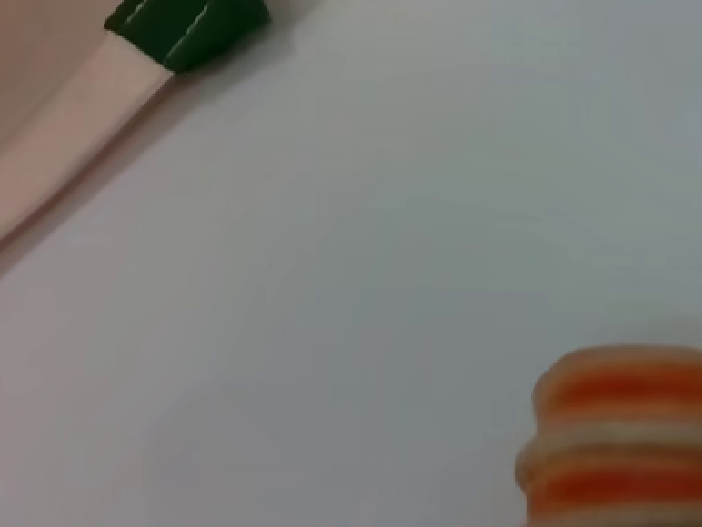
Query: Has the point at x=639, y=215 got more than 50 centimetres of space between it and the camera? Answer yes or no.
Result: no
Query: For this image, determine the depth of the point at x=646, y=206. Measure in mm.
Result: roughly 269 millimetres
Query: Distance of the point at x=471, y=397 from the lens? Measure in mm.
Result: roughly 253 millimetres
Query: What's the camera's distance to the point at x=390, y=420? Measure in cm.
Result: roughly 25.6 centimetres
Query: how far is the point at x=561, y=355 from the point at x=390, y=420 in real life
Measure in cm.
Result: roughly 4.2 centimetres
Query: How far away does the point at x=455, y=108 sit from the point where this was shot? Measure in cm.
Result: roughly 30.5 centimetres
